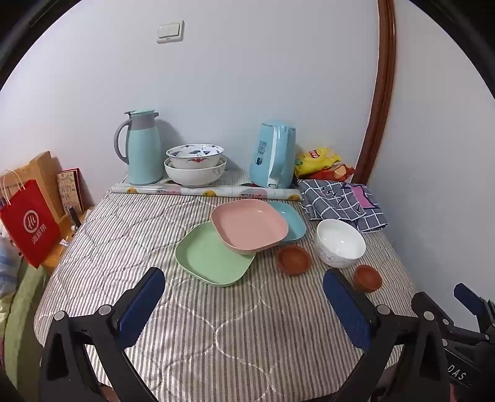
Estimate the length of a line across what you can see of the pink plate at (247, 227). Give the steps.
True span ~ 13.7 cm
Edge pixels: (219, 235), (280, 213)
Apparent span = sqrt((280 - 219)**2 + (235 - 213)**2) = 65 px
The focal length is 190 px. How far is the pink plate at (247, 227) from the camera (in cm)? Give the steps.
Distance from the camera = focal length * true span / apparent span = 190 * 13.7 / 65 = 40.0 cm
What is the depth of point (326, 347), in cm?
23.7
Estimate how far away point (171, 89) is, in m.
0.504
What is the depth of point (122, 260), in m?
0.332
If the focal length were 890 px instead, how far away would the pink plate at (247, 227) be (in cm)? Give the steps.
Distance from the camera = focal length * true span / apparent span = 890 * 13.7 / 65 = 187.6 cm
